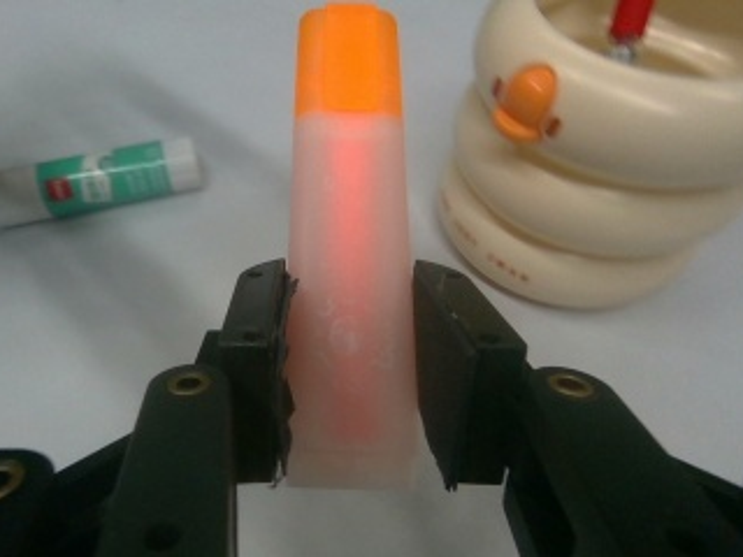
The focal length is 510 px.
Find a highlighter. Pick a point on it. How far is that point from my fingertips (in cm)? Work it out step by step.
Where the fingertips would meet: at (338, 307), depth ≈ 11.2 cm
Highlighter: at (349, 330), depth ≈ 8.2 cm
Ahead = object depth - fingertip depth = 8.2 - 11.2 = -3.0 cm
Right of the fingertips ≈ -0.1 cm
Down from the fingertips ≈ 0.2 cm
Distance = sqrt(ahead^2 + right^2 + down^2) = sqrt((-3.0)^2 + (-0.1)^2 + 0.2^2) = 3.0 cm
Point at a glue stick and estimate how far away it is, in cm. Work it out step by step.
Position in the image: (80, 184)
Edges: (84, 156), (94, 209)
Size in the image = sqrt((94 - 84)^2 + (209 - 156)^2) = 54 px
Actual size ≈ 2.4 cm
Depth = focal length * actual size / size in the image = 510 * 2.4 / 54 = 22.7 cm
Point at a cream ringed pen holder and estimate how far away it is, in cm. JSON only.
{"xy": [611, 152], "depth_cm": 13.9}
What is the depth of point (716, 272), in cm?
21.3
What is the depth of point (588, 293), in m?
0.185
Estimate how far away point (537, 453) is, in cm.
6.3
